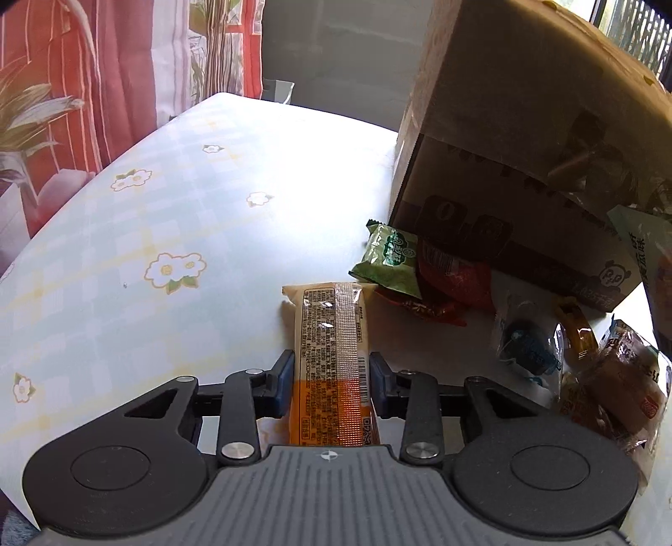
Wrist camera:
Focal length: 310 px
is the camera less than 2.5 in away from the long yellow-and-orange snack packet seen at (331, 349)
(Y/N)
N
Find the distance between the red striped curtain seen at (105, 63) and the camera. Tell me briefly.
8.9 in or so.
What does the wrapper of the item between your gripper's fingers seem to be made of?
It seems to be made of thin, flexible plastic film.
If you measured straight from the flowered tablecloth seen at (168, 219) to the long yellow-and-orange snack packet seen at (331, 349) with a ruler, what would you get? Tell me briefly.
Around 7.4 in, point to point.
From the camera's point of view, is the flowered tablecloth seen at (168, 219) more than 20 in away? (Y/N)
N
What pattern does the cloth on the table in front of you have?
It has pale checks with scattered white flowers outlined in yellow-brown.
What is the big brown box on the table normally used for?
Packing and carrying goods
